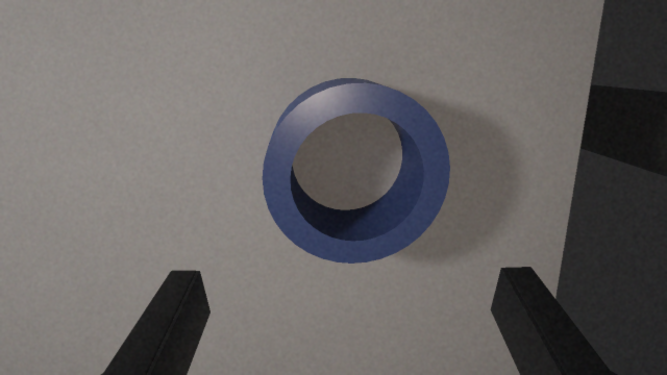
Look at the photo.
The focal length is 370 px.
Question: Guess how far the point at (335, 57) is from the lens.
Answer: That's 9.2 inches.

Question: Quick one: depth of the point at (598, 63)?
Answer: I'd say 38.7 inches.

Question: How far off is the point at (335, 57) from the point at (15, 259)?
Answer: I get 10.2 inches.

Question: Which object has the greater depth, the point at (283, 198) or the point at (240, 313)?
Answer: Probably the point at (240, 313).

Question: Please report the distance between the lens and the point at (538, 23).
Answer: 9.4 inches from the camera.

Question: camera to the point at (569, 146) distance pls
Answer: I'd estimate 10.5 inches.

